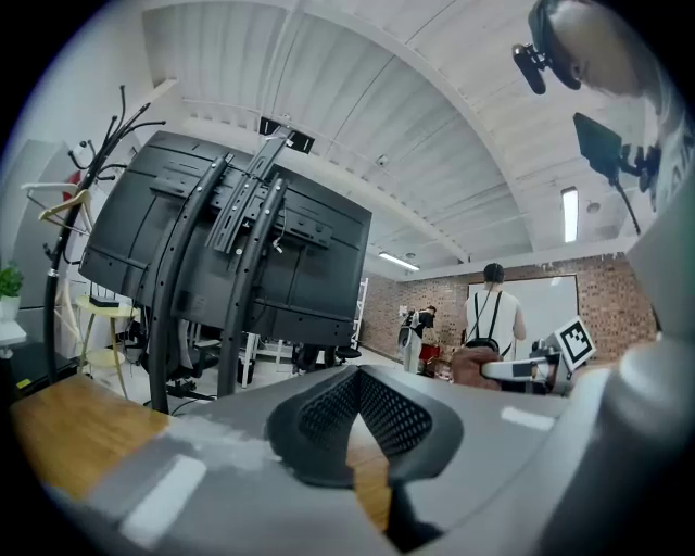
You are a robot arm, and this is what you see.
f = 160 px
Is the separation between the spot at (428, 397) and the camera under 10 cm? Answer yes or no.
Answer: yes
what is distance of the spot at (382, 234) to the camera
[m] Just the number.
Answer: 3.373
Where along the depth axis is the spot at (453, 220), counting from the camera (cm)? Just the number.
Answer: 244.3
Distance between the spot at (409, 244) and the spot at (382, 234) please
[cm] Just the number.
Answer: 67.8
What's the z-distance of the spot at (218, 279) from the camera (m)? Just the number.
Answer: 0.426
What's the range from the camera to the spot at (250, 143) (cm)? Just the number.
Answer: 140.3
